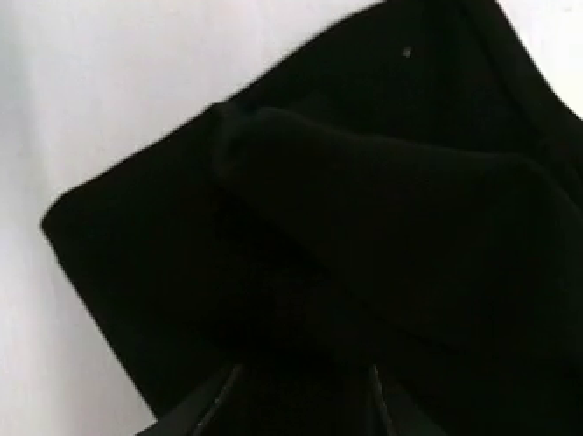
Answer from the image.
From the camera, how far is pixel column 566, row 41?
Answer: 220 millimetres
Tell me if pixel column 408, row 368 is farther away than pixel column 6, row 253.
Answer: no
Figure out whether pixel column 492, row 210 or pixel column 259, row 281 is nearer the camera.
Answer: pixel column 492, row 210
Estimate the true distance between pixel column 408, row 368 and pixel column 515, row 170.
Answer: 65 millimetres
